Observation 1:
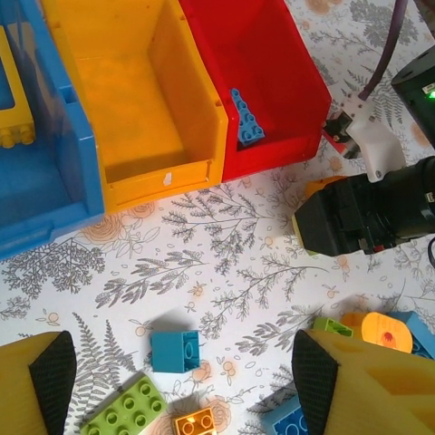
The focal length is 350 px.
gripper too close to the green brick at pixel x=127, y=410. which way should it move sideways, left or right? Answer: right
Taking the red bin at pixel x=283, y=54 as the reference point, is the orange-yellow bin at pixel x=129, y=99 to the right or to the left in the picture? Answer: left
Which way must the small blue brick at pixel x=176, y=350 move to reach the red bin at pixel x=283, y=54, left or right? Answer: right
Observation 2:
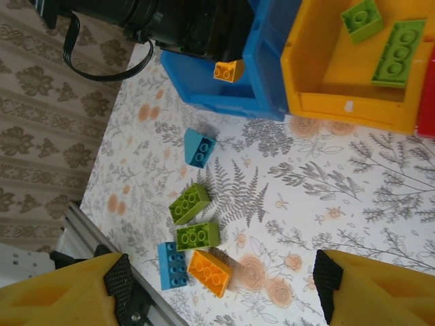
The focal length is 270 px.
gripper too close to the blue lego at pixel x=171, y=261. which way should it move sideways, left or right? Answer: right
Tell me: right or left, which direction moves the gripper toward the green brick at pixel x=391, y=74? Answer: right
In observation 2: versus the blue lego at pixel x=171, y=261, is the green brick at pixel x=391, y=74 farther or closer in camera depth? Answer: closer
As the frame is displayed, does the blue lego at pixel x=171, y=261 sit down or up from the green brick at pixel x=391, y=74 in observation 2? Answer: down
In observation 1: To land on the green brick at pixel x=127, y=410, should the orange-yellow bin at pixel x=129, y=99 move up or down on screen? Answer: down
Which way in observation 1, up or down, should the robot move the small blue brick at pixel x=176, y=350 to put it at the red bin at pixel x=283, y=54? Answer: up
